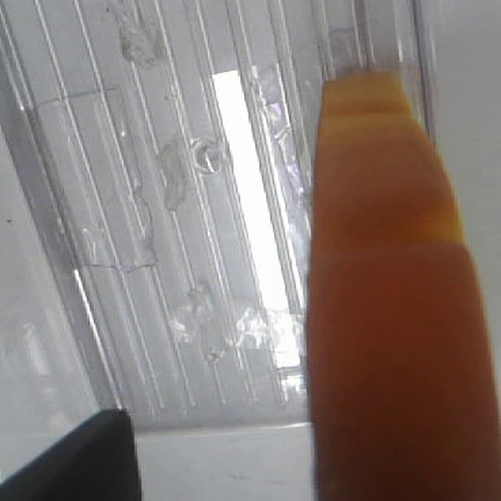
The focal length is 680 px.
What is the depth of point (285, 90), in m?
0.185
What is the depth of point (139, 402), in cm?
23.1
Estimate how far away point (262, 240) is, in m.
0.203
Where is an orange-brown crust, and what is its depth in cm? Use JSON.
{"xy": [391, 378], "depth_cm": 7.2}
